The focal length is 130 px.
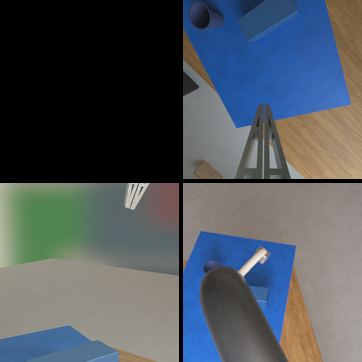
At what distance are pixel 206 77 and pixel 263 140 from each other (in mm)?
1347

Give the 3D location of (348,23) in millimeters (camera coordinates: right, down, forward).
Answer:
(191, -167, 349)

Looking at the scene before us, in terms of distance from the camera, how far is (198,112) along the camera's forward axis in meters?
1.717

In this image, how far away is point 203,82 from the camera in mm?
1519

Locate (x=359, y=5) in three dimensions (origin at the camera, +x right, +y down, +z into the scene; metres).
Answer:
(0.209, -0.202, 0.331)

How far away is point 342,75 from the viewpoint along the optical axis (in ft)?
1.302

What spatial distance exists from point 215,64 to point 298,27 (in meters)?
0.307

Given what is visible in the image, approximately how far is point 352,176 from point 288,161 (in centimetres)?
24.2

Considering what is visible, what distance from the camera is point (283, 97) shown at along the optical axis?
46.1 centimetres

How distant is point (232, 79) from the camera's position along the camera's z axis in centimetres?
47.6

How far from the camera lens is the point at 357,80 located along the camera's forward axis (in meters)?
0.394

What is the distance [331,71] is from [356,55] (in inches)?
2.82

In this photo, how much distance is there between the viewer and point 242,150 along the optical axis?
1.796 meters

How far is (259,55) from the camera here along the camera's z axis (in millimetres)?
423

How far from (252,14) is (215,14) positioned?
117 millimetres

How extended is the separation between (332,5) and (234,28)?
0.277m

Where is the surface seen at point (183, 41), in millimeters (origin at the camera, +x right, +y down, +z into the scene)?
(-324, -175, 460)

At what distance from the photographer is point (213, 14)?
0.341 m
